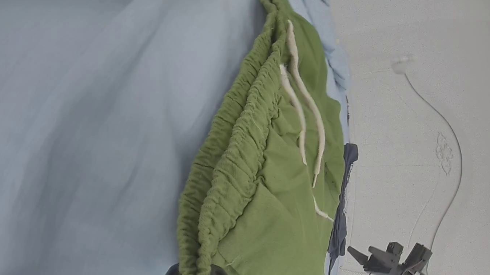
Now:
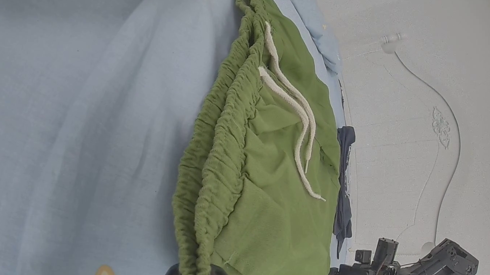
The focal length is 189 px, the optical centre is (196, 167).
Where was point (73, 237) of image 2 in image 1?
[42, 256]
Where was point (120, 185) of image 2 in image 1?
[100, 200]
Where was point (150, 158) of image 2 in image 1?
[139, 170]
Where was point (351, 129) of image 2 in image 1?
[354, 147]
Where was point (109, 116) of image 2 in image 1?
[94, 118]
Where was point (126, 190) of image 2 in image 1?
[107, 207]
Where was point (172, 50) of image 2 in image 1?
[177, 47]
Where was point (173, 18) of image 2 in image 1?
[182, 12]
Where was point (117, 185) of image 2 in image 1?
[97, 200]
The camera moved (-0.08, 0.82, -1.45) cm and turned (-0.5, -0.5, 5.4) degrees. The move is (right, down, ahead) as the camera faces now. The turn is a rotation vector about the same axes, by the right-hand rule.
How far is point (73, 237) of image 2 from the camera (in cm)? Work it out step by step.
Same point in image 1: (42, 256)
Lens distortion: too large to triangulate
Estimated depth: about 7.0 cm
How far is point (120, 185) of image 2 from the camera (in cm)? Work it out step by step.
Same point in image 1: (100, 200)
Lens distortion: too large to triangulate
Estimated depth: about 8.8 cm
